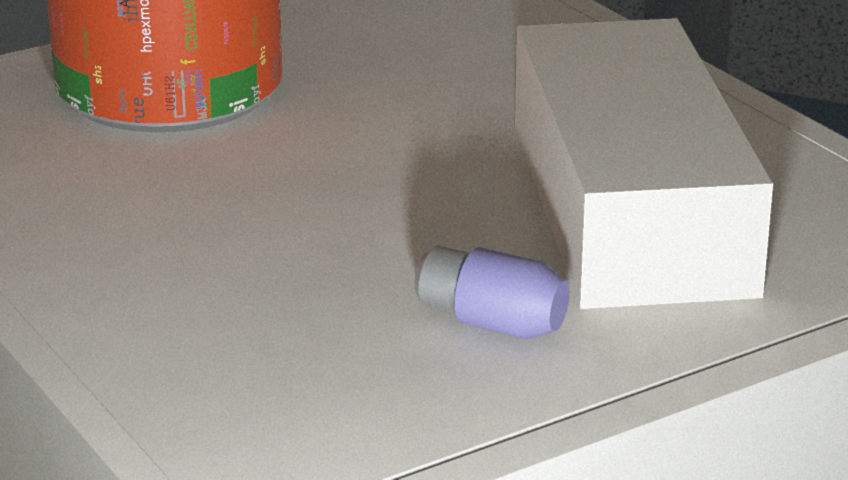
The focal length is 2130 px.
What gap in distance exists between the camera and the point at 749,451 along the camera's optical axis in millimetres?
548

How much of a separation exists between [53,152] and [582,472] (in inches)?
8.79

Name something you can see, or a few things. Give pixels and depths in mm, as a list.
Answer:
- block (640, 165): 571 mm

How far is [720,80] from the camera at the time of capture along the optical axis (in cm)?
70.3

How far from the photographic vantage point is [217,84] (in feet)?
2.173

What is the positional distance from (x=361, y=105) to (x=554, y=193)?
0.105 m

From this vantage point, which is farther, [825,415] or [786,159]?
[786,159]

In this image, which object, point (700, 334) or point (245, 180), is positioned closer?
point (700, 334)

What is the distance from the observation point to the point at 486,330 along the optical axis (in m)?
0.563

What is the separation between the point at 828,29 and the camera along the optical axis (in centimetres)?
426.0

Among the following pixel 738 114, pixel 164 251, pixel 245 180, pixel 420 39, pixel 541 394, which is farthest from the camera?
pixel 420 39

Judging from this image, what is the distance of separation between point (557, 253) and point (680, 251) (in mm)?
44

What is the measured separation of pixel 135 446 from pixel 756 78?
395.3cm

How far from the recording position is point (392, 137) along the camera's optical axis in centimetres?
66.6

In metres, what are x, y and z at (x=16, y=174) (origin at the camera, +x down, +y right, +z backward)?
(-0.020, -0.123, -0.643)

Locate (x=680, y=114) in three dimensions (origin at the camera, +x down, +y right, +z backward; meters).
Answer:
(-0.035, 0.072, -0.599)

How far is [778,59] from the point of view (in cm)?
433.6

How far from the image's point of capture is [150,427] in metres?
0.522
